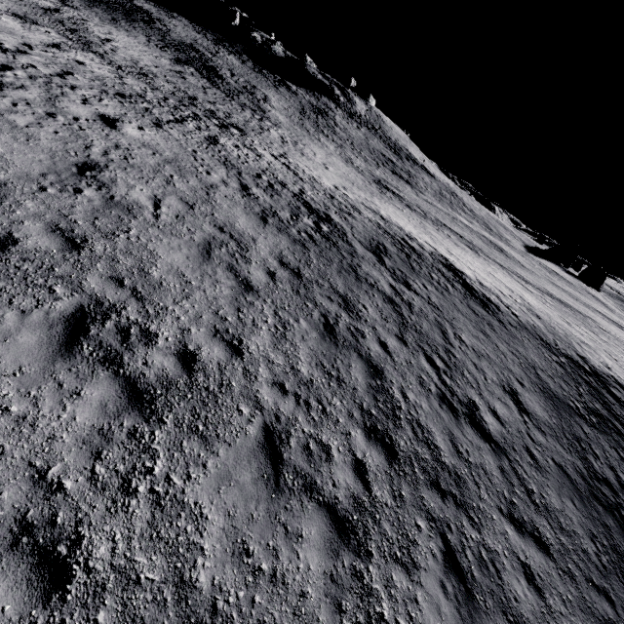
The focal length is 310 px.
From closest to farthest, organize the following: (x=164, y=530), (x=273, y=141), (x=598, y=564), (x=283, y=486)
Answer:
(x=164, y=530)
(x=283, y=486)
(x=598, y=564)
(x=273, y=141)

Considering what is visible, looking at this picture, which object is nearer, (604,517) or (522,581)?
(522,581)

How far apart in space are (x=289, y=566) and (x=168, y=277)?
620 cm

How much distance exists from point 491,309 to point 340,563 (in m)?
15.5

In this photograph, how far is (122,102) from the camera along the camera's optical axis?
48.7ft

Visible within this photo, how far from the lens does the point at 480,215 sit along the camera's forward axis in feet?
217

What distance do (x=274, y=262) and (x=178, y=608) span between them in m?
8.22

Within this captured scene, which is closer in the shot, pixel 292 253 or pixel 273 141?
pixel 292 253

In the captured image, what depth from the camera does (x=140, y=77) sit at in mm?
22531

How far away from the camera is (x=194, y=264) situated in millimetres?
8180

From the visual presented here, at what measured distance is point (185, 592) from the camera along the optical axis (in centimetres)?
390

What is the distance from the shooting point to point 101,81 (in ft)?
53.2

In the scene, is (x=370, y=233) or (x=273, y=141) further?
(x=273, y=141)

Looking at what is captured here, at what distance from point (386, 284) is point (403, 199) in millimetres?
29519

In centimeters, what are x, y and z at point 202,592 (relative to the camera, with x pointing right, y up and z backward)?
(-140, -357, -397)

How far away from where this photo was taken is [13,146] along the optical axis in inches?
319

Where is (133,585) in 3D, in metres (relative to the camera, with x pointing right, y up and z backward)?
(-2.14, -3.27, -3.73)

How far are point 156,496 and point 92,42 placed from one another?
114 ft

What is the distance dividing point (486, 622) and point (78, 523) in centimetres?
671

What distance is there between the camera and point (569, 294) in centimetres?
4259

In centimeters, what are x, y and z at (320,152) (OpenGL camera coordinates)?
(94, 1807, -3538)

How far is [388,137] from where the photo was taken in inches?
2830

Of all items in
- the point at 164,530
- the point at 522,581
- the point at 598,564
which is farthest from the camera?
the point at 598,564
